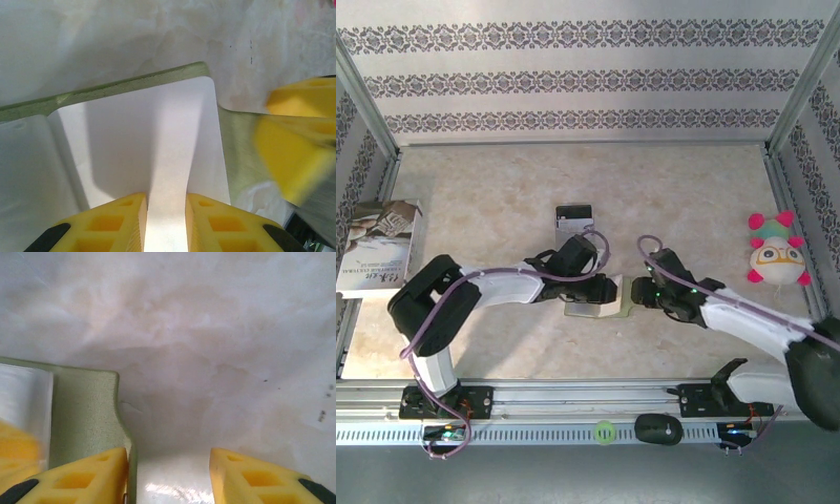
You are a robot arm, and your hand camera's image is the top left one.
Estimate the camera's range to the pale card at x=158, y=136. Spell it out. ten centimetres
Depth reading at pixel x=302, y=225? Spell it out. twenty-nine centimetres
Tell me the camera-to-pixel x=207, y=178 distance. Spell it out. eleven centimetres
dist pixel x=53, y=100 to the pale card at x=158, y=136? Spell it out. five centimetres
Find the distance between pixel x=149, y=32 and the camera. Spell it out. twelve centimetres
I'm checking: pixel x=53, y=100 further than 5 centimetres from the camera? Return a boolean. true
